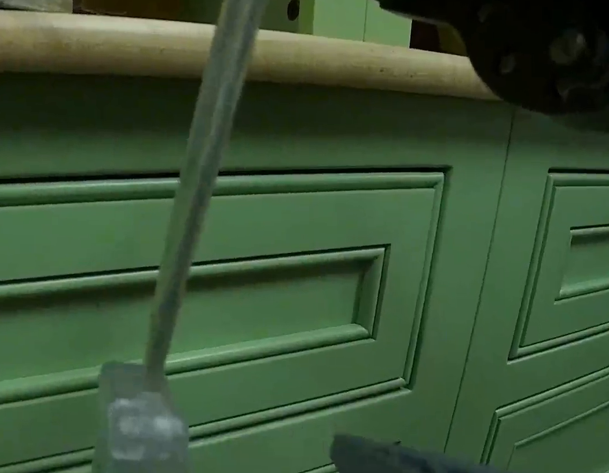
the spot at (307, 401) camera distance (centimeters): 32.0
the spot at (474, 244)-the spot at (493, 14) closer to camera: spot at (493, 14)
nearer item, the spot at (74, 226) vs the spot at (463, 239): spot at (74, 226)
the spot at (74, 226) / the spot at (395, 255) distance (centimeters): 18.4
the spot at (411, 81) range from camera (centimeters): 28.3
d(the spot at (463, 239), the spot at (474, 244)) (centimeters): 1.1
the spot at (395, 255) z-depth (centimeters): 33.2
